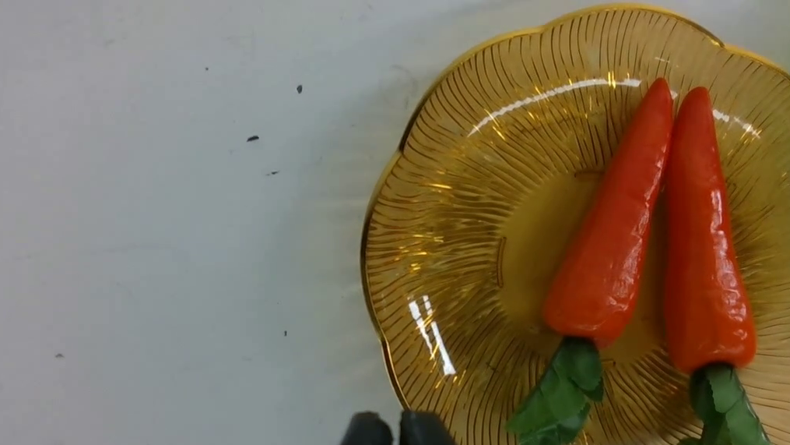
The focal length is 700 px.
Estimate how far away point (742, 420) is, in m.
0.33
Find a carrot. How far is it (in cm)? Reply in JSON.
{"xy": [589, 305], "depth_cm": 33.9}
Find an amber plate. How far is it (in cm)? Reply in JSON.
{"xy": [489, 180], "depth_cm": 37.3}
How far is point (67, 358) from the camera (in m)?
0.37
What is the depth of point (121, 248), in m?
0.37
